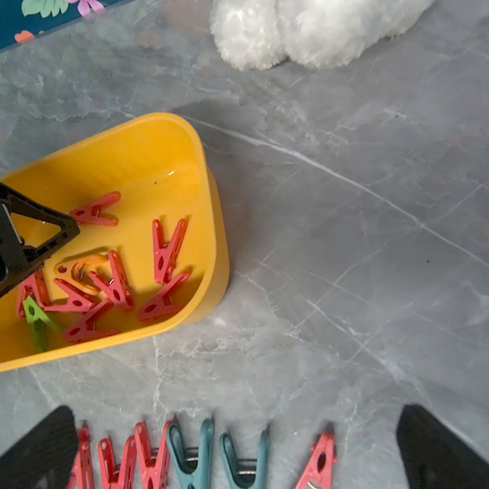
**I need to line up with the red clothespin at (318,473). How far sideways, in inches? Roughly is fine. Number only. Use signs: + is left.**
-2

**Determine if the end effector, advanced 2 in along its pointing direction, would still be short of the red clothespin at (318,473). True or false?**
true

